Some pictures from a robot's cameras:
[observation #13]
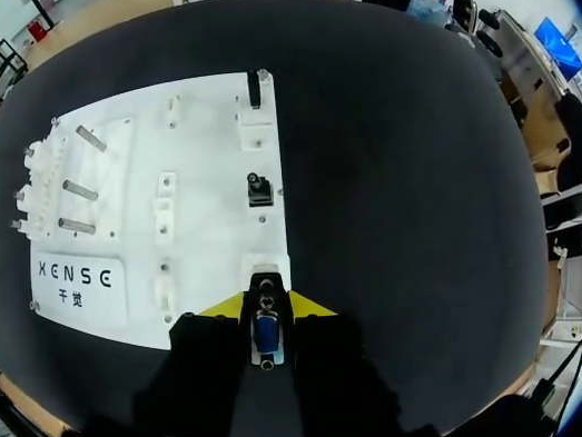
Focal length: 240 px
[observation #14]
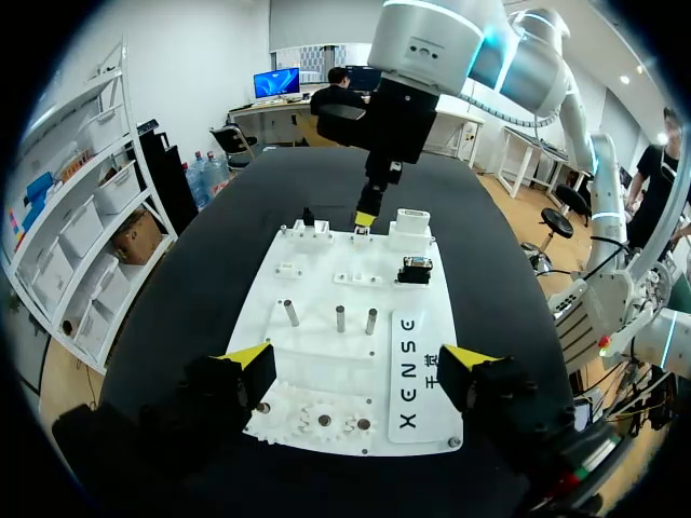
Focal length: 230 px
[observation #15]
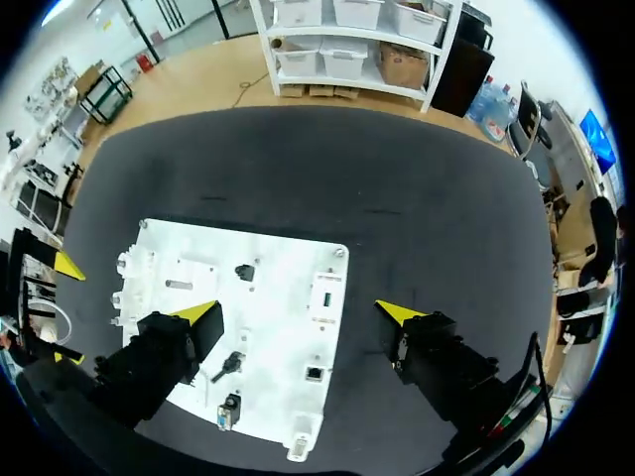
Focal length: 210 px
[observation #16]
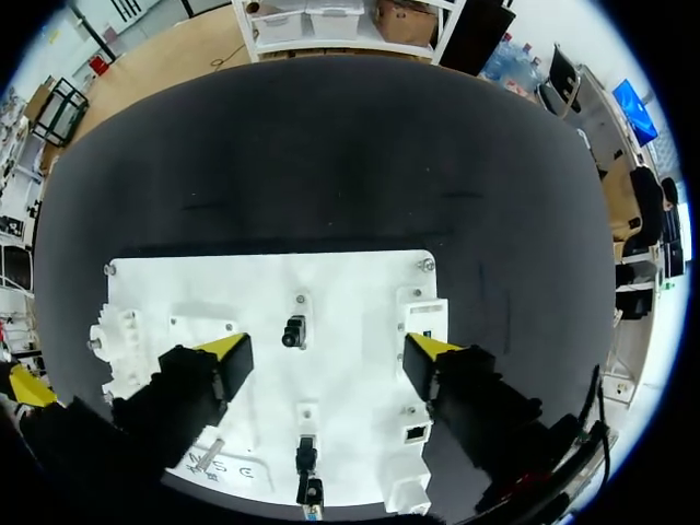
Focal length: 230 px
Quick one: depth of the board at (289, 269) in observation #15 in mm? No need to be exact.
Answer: Looks like 217 mm.
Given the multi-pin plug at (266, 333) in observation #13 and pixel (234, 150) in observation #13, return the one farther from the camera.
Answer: Pixel (234, 150) in observation #13, by depth.
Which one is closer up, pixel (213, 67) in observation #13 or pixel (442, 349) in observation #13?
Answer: Pixel (442, 349) in observation #13 is closer to the camera.
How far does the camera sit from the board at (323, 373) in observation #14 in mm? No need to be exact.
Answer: The camera is 204 mm from the board at (323, 373) in observation #14.
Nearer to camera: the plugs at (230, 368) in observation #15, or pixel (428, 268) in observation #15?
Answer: Closer: the plugs at (230, 368) in observation #15
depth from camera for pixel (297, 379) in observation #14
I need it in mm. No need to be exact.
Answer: About 198 mm.
